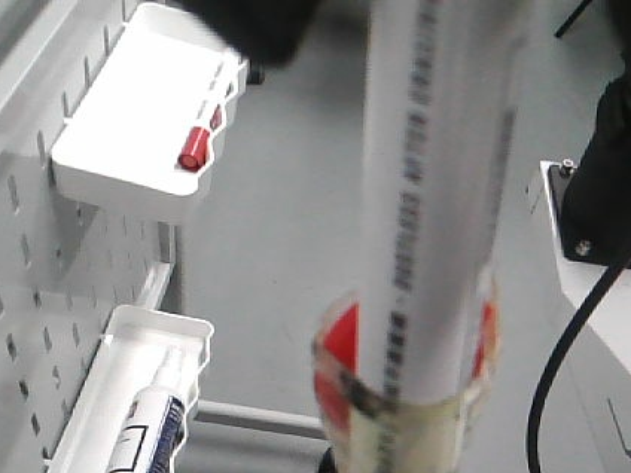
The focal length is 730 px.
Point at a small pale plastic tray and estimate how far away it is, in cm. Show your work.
Pixel: (116, 149)
Opposite edges: (92, 86), (219, 154)
Size in the image = √((219 − 92)² + (154 − 86)²) = 144 px
Physical size ≈ 9.1 cm
Distance from the camera = focal length × physical size ÷ size in the image = 730 × 9.1 ÷ 144 = 46.1 cm
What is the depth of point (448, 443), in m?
0.086
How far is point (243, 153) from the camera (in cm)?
158.4
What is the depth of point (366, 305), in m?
0.077
